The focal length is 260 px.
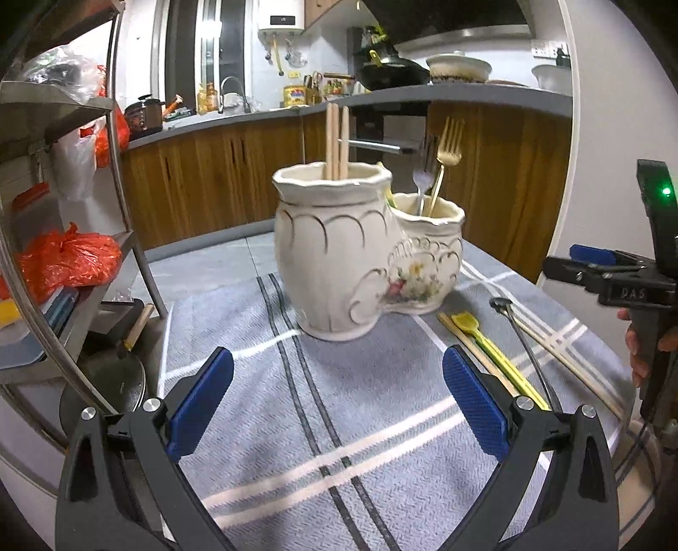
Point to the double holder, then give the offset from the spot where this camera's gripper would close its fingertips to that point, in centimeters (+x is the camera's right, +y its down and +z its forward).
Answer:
(360,254), offset (1.6, -5.0, 3.6)

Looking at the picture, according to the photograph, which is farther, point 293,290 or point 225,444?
point 293,290

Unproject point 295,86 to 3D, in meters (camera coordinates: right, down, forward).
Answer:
(-0.280, -1.356, 1.466)

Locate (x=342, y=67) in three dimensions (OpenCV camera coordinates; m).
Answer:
(0.052, -1.594, 1.502)

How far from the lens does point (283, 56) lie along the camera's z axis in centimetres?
146.3

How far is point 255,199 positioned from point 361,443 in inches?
62.37

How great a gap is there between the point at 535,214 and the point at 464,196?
0.20 meters

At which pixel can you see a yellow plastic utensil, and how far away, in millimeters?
(487,343), 199 millimeters

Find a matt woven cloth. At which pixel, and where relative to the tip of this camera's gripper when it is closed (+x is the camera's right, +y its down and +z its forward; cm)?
[339,424], offset (0.3, 6.1, 2.2)

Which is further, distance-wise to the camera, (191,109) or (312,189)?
(191,109)

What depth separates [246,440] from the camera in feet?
0.45

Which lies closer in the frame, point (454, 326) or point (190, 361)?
point (190, 361)

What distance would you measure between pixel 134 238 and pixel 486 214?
3.165 ft

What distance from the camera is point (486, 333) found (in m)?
0.21

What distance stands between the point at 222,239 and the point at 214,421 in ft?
5.18

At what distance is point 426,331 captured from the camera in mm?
224

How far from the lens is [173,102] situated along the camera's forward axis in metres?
1.39

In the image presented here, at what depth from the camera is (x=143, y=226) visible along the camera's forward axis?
1.25 meters

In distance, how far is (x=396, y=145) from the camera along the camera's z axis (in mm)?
714

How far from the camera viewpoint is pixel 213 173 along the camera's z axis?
1314 mm
